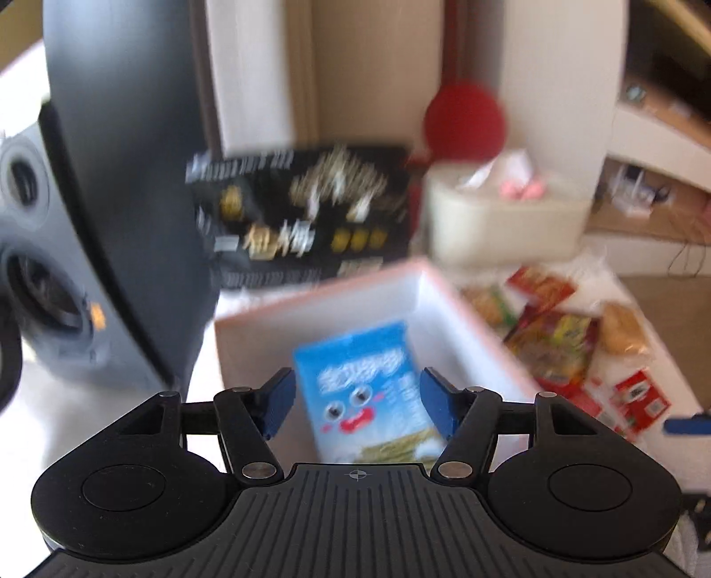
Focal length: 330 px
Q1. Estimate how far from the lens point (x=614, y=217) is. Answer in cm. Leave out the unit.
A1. 111

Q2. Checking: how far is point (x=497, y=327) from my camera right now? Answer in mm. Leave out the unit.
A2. 322

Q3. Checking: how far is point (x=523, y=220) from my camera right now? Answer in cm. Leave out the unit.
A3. 34

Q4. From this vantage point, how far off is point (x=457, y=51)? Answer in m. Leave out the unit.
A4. 0.87

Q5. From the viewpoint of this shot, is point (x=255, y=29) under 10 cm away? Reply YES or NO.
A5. NO

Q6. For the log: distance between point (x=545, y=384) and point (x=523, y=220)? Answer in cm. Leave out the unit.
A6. 19

